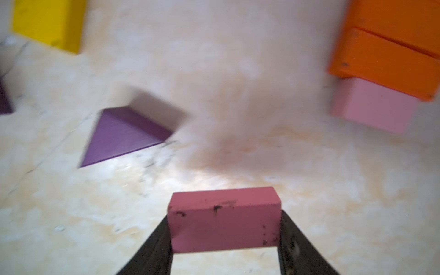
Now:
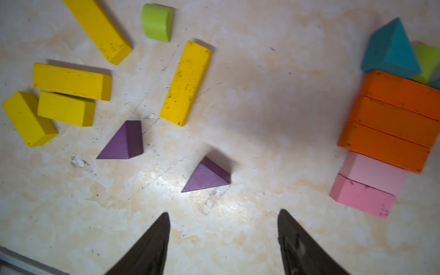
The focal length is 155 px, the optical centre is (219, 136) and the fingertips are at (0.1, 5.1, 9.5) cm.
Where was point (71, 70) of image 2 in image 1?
out of view
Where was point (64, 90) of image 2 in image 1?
out of view
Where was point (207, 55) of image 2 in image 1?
out of view
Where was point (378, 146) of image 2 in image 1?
[383, 65]
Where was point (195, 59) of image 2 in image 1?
out of view
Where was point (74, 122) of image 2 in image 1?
out of view
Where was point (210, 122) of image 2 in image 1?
[125, 45]
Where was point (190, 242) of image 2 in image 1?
[128, 237]
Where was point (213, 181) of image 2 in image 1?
[134, 140]
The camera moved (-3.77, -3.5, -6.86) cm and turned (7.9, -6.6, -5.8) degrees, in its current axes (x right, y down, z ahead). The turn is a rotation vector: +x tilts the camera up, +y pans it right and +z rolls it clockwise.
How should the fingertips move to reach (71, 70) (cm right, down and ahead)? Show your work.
In image 1: out of view, so can't triangulate
Depth ≈ 18.8 cm
Right of the camera ≈ -18.1 cm
Down from the camera ≈ -7.6 cm
From the fingertips = (right, down, depth) - fingertips = (-18.1, -7.6, 18.8) - (0.1, 5.1, 9.5) = (-18.2, -12.7, 9.3) cm
Is that point where the fingertips would close? no
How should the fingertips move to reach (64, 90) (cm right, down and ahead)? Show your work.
In image 1: out of view, so can't triangulate
Depth ≈ 18.9 cm
Right of the camera ≈ -19.1 cm
Down from the camera ≈ -5.2 cm
From the fingertips = (right, down, depth) - fingertips = (-19.1, -5.2, 18.9) - (0.1, 5.1, 9.5) = (-19.2, -10.3, 9.4) cm
Is that point where the fingertips would close? no
